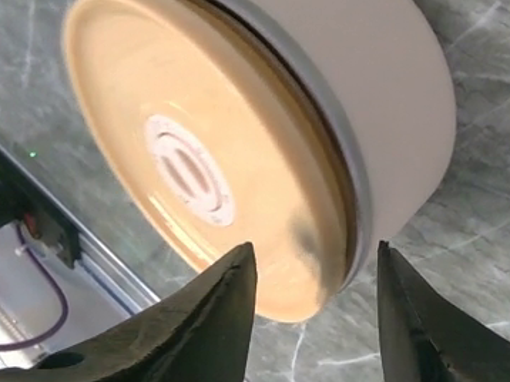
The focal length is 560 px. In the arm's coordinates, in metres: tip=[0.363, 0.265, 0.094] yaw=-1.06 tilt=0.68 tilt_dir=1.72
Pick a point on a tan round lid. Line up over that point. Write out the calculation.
Tan round lid: pixel (204, 127)
Spot straight below the gripper: (316, 254)
Error right in the image: about -0.044 m
Error up in the image: about 0.022 m
Image right, in the arm's axes = (cos(yaw), sin(yaw)) = (cos(-1.06), sin(-1.06)) = (0.489, -0.872)
Image up, in the arm's axes = (-sin(yaw), cos(yaw)) = (0.872, 0.489)
Move = error right * image right + error up * image up = -0.044 * (0.489, -0.872) + 0.022 * (0.872, 0.489) = (-0.002, 0.049) m
Goal = tip + move = (0.363, 0.265) + (-0.002, 0.049) = (0.361, 0.314) m
Distance to move = sqrt((-0.002)^2 + 0.049^2) = 0.049 m
Already lined up (within 0.02 m)? 0.049 >= 0.02, so no
